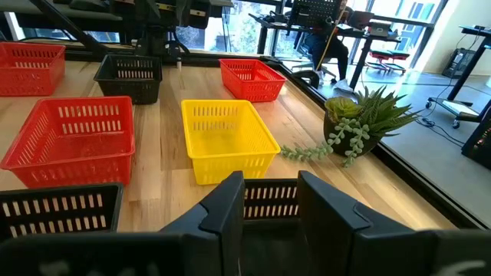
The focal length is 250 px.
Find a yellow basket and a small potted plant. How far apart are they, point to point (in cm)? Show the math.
Yellow basket: at (231, 142), depth ~ 41.9 cm
Small potted plant: at (358, 123), depth ~ 38.9 cm
Gap across the image ~ 20.3 cm
Depth gap = 41.9 - 38.9 = 3.0 cm
Total distance = sqrt(gap across the image**2 + depth gap**2) = sqrt(20.3**2 + 3.0**2) = 20.5 cm
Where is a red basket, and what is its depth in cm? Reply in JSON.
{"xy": [72, 149], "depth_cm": 34.7}
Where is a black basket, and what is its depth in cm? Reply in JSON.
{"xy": [139, 83], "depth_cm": 46.0}
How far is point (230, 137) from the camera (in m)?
0.432
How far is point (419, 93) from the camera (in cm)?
421.2
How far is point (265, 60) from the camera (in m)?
0.869
